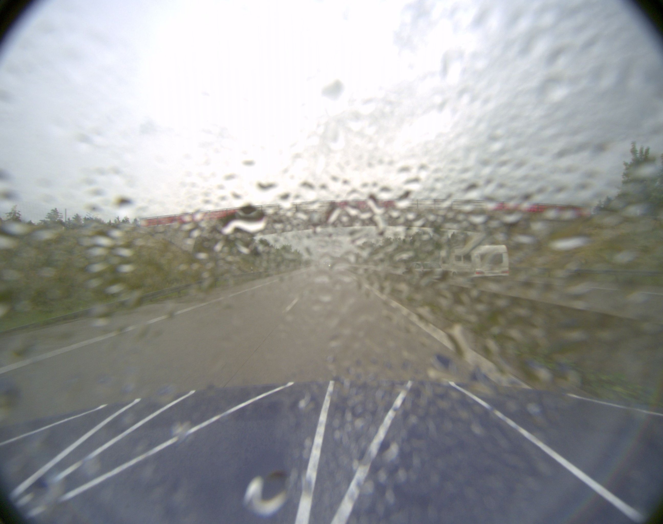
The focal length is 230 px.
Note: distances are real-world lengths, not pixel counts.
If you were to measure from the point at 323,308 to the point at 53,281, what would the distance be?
507 inches

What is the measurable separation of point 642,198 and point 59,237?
46608 millimetres

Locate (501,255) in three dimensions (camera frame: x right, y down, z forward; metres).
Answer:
(9.41, -0.48, 12.97)

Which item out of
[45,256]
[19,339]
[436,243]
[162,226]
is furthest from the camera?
[436,243]

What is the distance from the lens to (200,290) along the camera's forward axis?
1459 cm

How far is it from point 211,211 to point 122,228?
29.0 feet

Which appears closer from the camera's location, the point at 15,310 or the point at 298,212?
the point at 15,310

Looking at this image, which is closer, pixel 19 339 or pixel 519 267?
pixel 19 339

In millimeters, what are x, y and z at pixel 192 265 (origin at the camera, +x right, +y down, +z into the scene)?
(-13225, 98, 21953)

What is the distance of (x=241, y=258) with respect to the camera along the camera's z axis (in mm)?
42205

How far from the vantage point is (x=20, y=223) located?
12912 millimetres

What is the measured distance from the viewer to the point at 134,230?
24320mm

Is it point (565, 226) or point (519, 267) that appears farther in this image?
point (565, 226)

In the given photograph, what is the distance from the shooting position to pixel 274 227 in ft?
93.8

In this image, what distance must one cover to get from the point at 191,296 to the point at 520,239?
116 feet

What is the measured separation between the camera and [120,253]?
15598mm

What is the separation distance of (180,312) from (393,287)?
9396mm

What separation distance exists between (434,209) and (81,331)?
93.3 feet

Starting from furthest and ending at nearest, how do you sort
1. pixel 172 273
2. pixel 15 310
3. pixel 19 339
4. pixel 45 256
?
1. pixel 172 273
2. pixel 45 256
3. pixel 15 310
4. pixel 19 339

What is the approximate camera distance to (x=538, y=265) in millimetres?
12896

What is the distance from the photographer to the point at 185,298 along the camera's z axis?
40.3 feet

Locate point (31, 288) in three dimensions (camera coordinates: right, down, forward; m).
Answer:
(-12.44, 1.01, 9.61)

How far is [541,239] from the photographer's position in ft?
87.9
